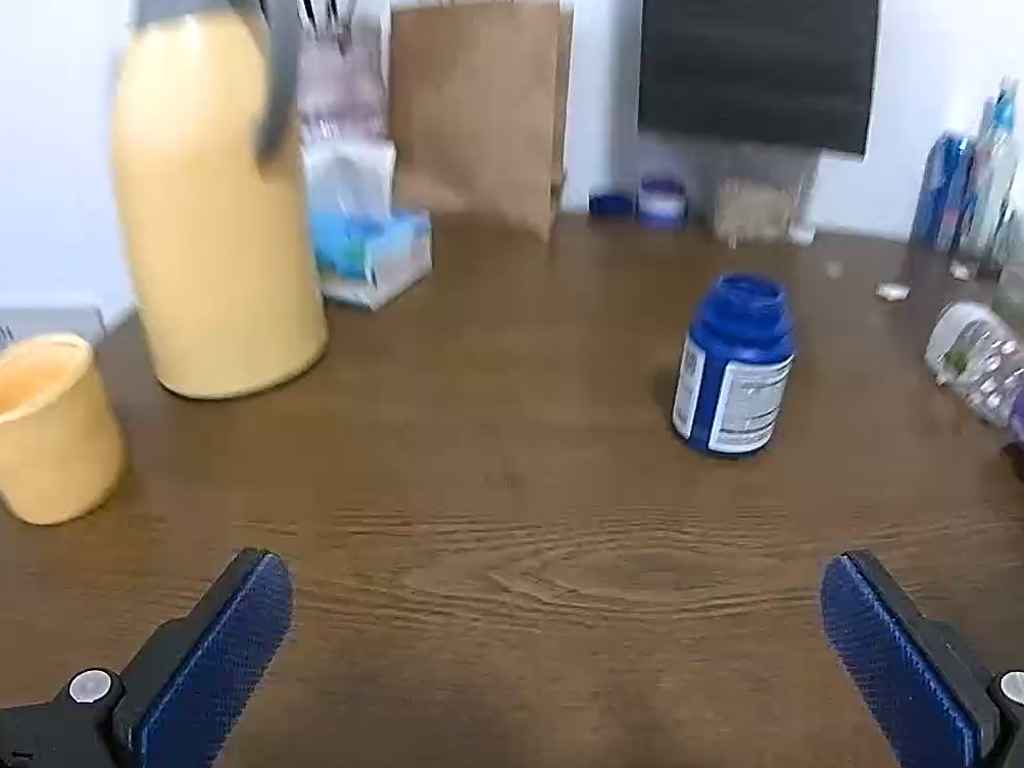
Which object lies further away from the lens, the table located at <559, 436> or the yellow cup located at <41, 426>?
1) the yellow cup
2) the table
2) the table

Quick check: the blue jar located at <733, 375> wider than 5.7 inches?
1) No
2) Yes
1) No

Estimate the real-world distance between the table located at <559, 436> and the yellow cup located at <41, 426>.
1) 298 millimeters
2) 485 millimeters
1) 298 millimeters

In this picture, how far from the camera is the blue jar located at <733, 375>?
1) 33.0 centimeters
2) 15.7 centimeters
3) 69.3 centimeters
1) 33.0 centimeters

